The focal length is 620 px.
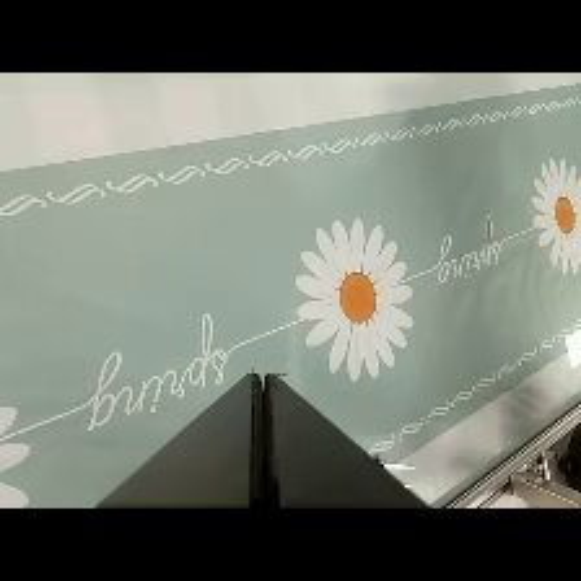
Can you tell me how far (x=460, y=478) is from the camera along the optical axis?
1.703ft

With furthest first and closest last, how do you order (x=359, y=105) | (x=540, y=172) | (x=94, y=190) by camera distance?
(x=540, y=172)
(x=359, y=105)
(x=94, y=190)

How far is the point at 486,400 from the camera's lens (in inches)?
21.64

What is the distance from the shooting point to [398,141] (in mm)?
508

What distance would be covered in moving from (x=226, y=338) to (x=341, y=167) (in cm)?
16.4

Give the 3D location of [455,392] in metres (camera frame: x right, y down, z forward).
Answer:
(0.156, 0.078, 0.526)

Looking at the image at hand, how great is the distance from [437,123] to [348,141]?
0.111m

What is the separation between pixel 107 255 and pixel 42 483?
128 millimetres

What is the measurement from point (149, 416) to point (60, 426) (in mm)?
51

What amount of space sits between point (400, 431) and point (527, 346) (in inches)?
7.53

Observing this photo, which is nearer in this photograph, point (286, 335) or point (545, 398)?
point (286, 335)

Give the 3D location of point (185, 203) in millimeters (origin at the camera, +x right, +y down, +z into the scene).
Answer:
(-53, -60, 388)

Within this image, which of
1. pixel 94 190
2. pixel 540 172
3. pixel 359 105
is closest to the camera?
pixel 94 190

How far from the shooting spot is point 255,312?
413 mm

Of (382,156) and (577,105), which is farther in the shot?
(577,105)

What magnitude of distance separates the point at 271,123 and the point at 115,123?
115 millimetres

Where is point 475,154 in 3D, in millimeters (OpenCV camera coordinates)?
(187, -134, 568)

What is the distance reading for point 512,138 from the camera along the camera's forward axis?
1.983ft

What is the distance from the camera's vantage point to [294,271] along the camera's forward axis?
43.5 cm

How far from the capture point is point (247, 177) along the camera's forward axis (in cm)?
41.8

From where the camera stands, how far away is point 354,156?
47.7cm

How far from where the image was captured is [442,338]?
1.712 ft

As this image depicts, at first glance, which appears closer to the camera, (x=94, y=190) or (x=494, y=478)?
(x=94, y=190)
